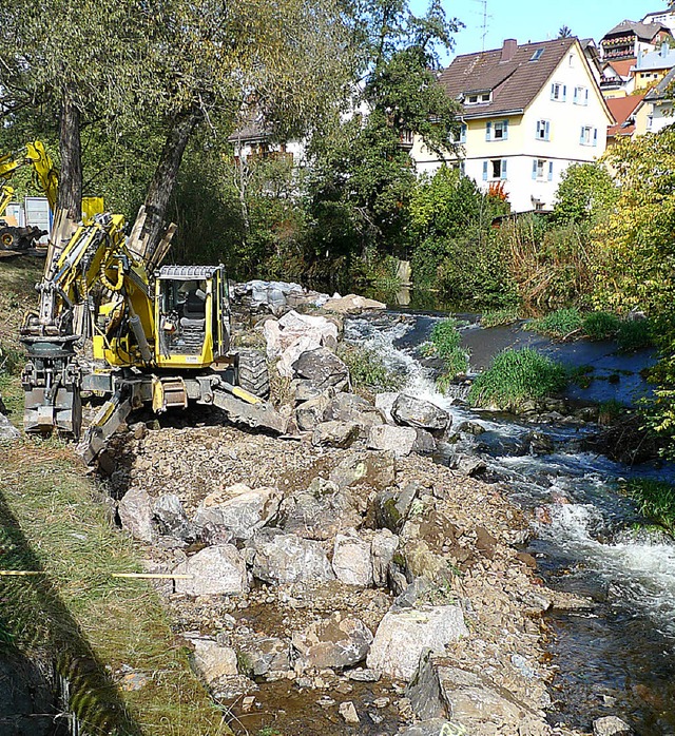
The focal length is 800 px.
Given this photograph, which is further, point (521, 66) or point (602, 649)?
point (521, 66)

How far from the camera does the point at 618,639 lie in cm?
791

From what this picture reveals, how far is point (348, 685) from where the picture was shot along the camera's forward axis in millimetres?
6930

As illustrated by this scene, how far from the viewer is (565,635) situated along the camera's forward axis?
26.1ft

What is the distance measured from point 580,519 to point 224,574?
17.1 ft

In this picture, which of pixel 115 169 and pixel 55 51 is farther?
pixel 115 169

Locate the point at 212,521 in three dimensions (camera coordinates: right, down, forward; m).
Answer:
(-1.52, 1.86, 9.66)

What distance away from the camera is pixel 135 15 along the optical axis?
55.8 ft

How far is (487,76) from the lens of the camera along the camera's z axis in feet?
142

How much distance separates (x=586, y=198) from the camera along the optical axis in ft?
105

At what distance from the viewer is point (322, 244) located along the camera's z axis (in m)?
35.2

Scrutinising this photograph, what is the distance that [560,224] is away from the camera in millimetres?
30203

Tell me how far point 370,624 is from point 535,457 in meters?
6.64

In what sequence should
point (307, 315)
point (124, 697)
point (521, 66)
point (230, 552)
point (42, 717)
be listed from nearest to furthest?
point (42, 717)
point (124, 697)
point (230, 552)
point (307, 315)
point (521, 66)

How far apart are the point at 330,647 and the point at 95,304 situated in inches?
261

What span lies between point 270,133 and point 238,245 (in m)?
10.9

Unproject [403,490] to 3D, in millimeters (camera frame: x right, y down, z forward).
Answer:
(843, 1571, 10172)

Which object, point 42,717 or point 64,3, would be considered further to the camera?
point 64,3

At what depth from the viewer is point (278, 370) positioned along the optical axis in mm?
17062

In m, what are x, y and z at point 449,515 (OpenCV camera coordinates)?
(1.46, 1.91, 10.31)

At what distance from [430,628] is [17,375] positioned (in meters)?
9.19

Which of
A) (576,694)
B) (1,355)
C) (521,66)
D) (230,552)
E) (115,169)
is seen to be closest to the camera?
(576,694)

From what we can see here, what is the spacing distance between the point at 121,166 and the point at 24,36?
14.0 m
